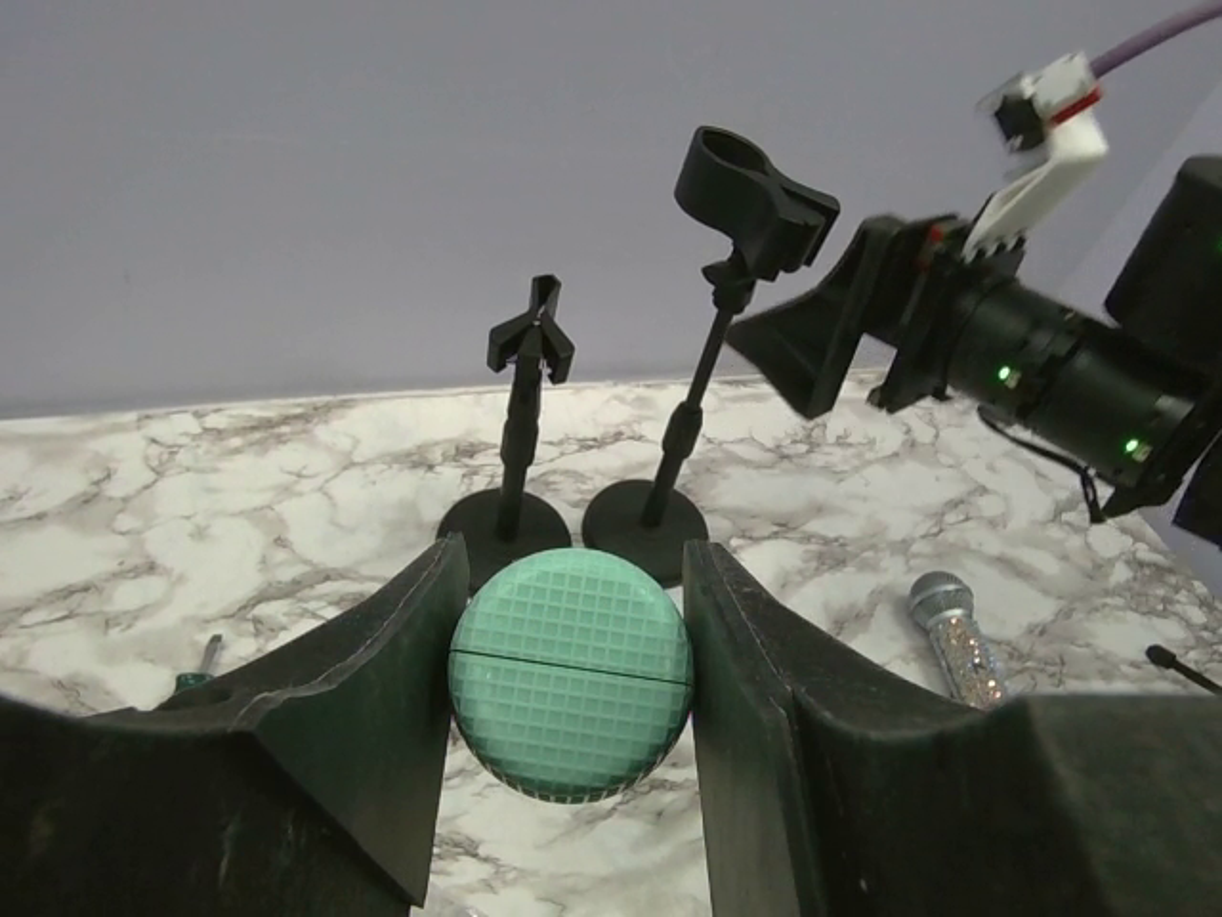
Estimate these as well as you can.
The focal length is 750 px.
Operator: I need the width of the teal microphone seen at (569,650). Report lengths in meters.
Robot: Just about 0.036 m.
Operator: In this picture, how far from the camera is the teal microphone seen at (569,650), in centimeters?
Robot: 10.9 cm.
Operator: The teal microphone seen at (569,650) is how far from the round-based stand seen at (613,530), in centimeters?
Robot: About 51.8 cm apart.
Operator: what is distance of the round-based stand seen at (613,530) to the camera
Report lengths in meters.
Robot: Approximately 0.626 m.
